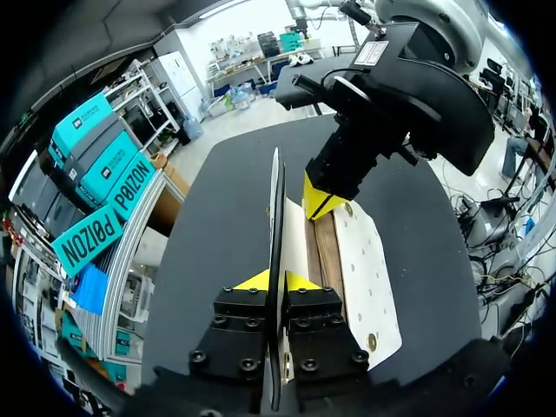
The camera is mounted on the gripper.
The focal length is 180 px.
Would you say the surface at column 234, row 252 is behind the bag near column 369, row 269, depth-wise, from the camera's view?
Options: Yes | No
Yes
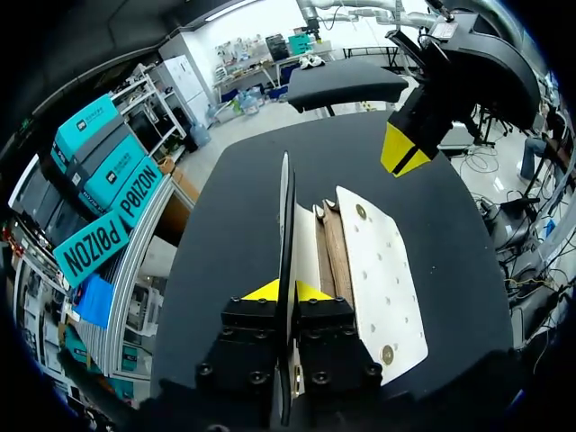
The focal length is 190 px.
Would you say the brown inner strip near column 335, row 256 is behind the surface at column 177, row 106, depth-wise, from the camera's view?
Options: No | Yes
No
